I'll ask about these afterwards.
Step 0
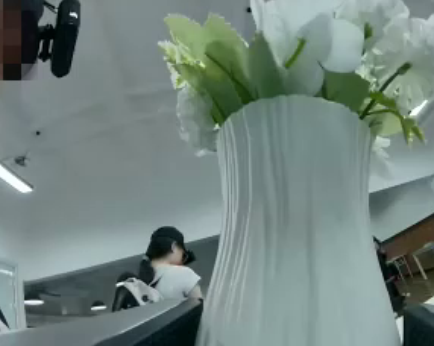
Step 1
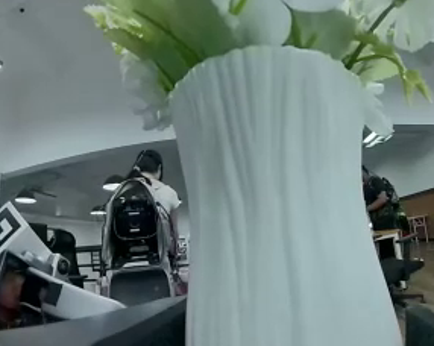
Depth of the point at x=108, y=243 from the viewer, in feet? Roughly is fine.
4 ft
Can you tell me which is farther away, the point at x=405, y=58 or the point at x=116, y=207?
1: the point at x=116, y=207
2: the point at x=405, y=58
2
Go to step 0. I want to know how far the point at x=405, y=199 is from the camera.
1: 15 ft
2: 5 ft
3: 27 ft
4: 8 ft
1
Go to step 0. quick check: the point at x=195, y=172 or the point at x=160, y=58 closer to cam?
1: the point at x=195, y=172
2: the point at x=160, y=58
2
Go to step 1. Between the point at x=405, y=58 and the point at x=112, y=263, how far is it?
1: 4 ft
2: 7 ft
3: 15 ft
3
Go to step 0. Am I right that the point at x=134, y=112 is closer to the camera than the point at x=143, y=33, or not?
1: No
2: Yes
1
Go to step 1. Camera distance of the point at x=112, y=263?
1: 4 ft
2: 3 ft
1
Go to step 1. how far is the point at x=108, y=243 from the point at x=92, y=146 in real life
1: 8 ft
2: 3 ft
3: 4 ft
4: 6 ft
1
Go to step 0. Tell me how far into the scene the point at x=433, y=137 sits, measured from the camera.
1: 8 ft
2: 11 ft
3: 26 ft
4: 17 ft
2
